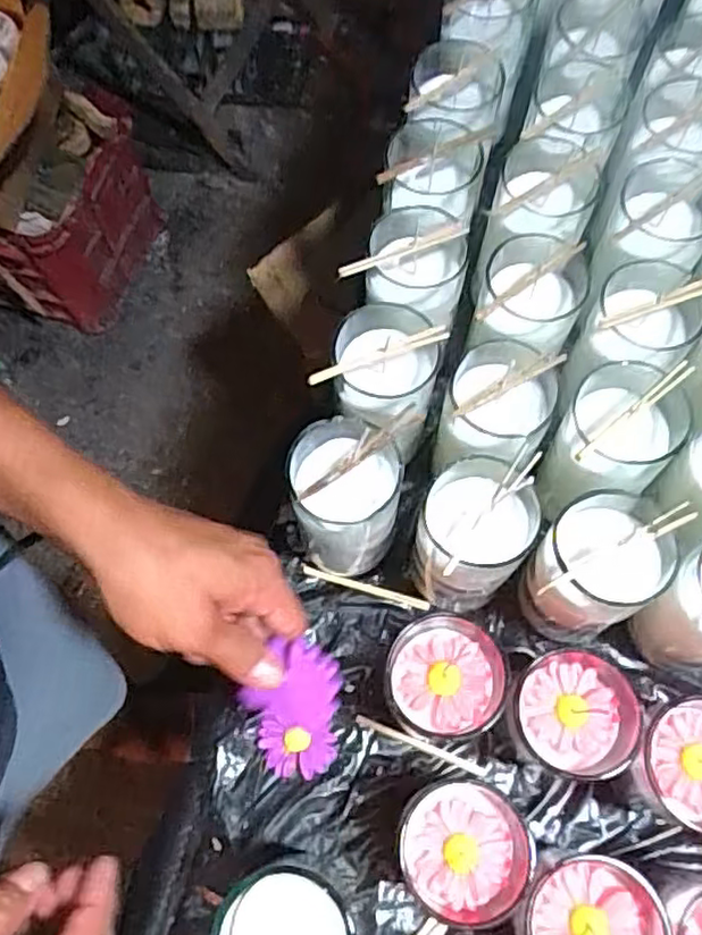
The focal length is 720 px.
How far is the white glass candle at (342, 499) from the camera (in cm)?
47.4
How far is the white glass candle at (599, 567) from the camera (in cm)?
45.2
